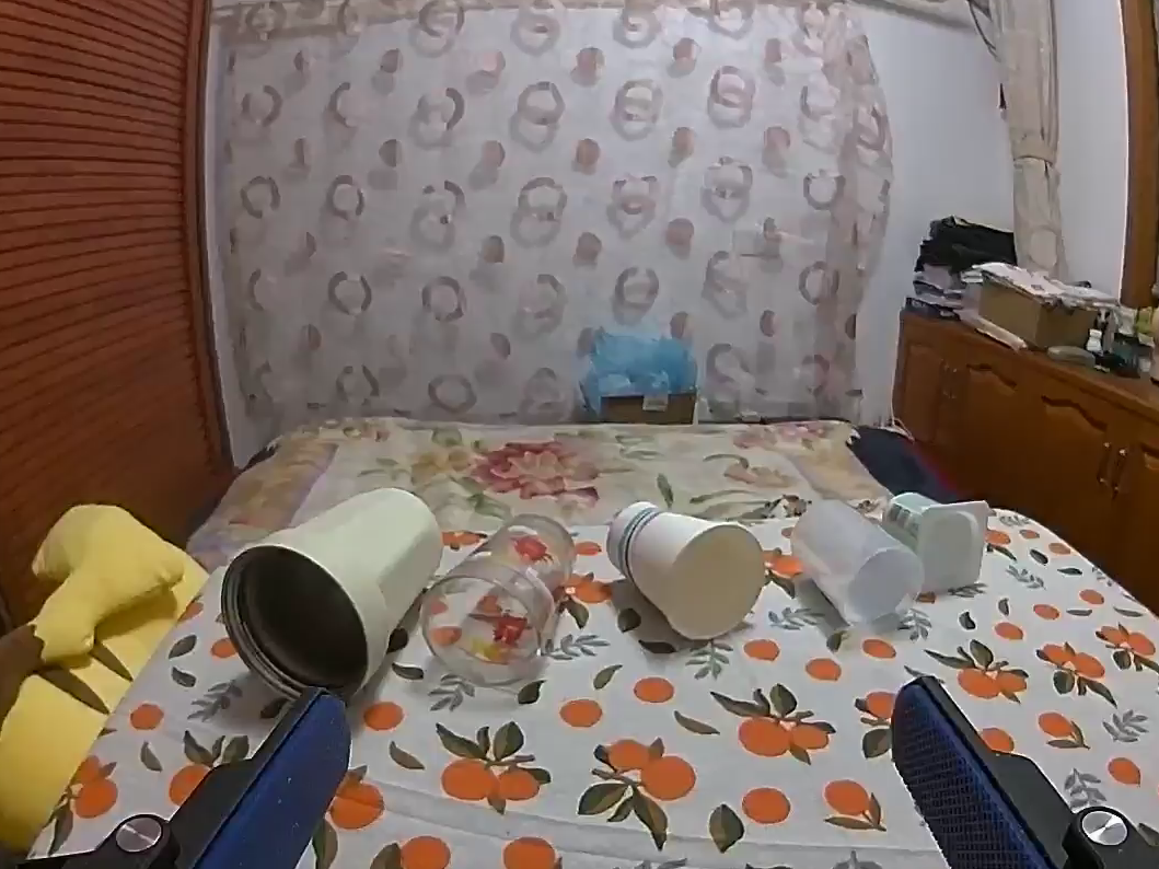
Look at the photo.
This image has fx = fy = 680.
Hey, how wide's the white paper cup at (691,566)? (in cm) 6.2
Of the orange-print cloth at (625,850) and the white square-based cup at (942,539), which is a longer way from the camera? white square-based cup
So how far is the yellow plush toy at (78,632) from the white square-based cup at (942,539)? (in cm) 69.5
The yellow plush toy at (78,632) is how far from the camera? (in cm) 43.3
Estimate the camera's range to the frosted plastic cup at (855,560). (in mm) 377
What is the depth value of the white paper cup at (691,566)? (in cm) 36.5
